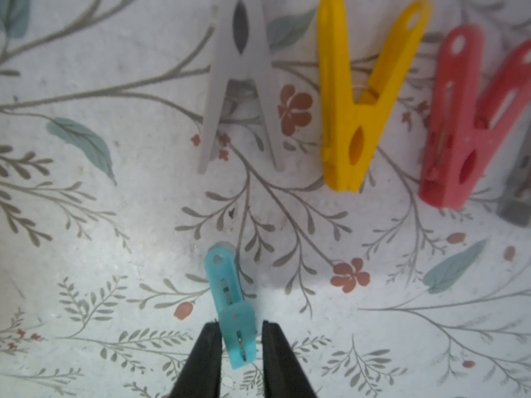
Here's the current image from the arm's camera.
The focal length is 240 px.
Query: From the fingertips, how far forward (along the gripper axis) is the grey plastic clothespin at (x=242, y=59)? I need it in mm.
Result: Estimated 15 mm.
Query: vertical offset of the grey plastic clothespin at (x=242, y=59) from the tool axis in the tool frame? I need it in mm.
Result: Move 92 mm up.
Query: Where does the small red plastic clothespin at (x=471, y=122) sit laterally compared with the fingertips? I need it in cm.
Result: Estimate: 8 cm right.
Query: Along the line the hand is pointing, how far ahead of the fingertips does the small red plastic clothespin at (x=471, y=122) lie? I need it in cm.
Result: That'd be 2 cm.
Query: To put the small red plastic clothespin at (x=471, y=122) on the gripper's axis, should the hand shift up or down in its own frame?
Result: It's up in the gripper's frame.
